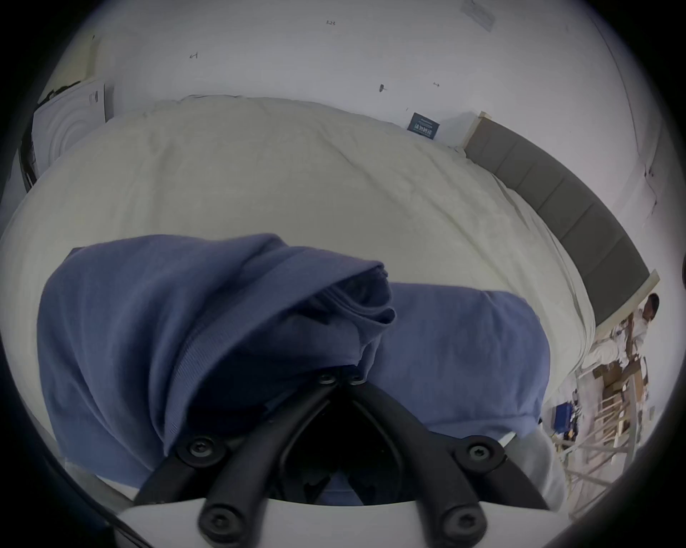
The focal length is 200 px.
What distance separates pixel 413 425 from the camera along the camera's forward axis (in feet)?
0.185

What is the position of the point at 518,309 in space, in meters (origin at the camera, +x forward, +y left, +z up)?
(0.191, -0.220, -0.043)

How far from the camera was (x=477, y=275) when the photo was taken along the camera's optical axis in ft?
0.697

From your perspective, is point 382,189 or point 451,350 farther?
point 382,189

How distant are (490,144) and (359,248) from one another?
1.124 m

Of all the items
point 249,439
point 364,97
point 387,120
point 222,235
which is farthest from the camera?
point 387,120

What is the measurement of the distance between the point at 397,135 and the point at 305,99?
561 mm

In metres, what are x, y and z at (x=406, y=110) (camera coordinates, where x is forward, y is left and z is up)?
(0.817, -0.337, 0.878)

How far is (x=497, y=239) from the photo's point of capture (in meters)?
0.295

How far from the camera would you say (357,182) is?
245mm

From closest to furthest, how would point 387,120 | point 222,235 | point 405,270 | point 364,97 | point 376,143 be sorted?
point 222,235 < point 405,270 < point 376,143 < point 364,97 < point 387,120

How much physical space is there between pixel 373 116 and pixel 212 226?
1088mm

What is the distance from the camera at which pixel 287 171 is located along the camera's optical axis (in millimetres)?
216

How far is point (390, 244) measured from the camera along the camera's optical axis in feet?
0.627

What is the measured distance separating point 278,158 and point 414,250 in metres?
0.206

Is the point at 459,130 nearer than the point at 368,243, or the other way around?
the point at 368,243

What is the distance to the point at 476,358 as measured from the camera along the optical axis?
5.68 inches

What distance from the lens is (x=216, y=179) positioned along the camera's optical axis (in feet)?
0.569

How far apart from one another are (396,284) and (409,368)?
6.7 cm

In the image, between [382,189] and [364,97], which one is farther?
[364,97]

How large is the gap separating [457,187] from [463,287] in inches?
12.68

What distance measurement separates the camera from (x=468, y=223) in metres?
0.286

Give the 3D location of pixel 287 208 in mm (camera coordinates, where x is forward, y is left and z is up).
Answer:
(177, 52, 62)
